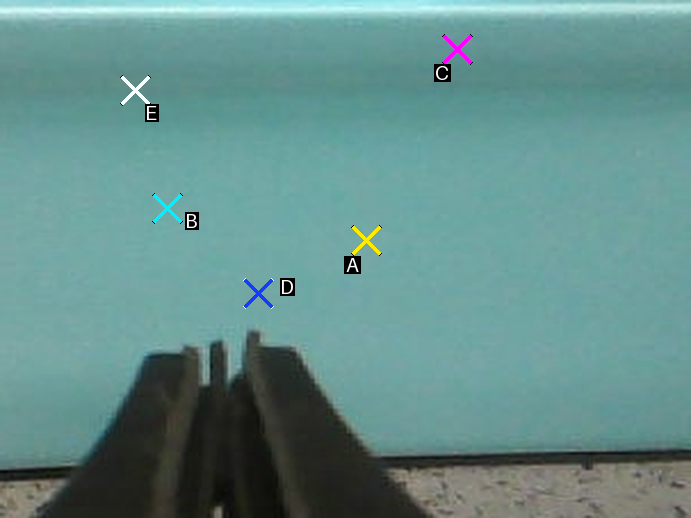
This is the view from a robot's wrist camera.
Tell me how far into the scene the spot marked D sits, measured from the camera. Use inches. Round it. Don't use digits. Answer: Eight inches.
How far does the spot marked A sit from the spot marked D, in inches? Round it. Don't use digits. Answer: One inch.
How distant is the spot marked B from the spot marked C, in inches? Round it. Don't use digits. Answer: Two inches.
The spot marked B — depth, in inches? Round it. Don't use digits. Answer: Eight inches.
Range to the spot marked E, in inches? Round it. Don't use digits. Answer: Seven inches.
